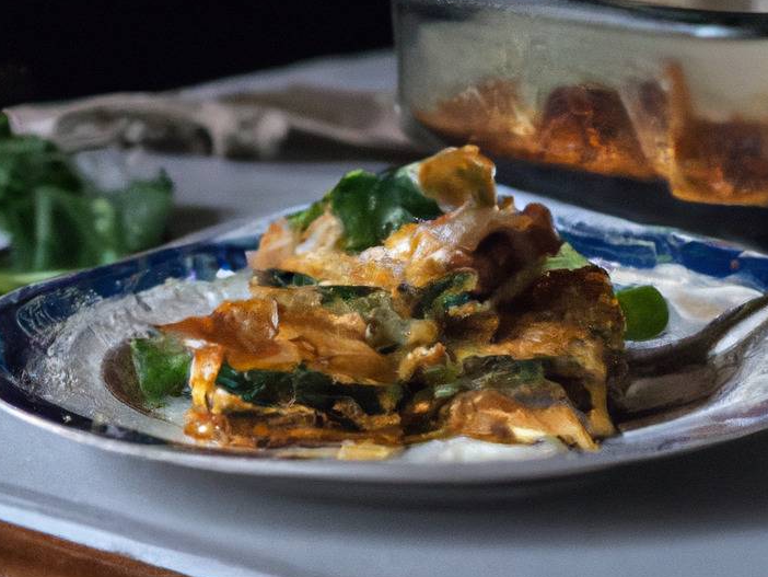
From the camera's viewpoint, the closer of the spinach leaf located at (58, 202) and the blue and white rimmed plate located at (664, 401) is the blue and white rimmed plate.
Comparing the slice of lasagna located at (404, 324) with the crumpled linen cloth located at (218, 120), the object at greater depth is the crumpled linen cloth.
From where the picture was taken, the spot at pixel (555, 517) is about 671 mm away.
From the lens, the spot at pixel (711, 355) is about 736 mm away.
